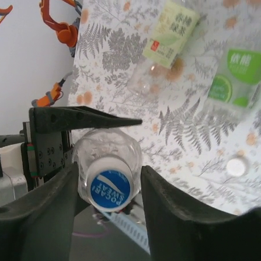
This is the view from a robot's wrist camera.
forward gap from the gripper tips along the approach axis to the bright green label located at (239, 79) (centimetres): 18
forward gap from the gripper tips along the approach axis to the pale yellow-green label located at (172, 26) (centimetres): 32
forward gap from the gripper tips along the approach axis to the loose white cap located at (236, 167) (centimetres): 12
left/right shift for the loose white cap located at (236, 167) (centimetres): right: 20
lateral gap from the jaws to the pale yellow-green label located at (172, 26) (centimetres): right: 10
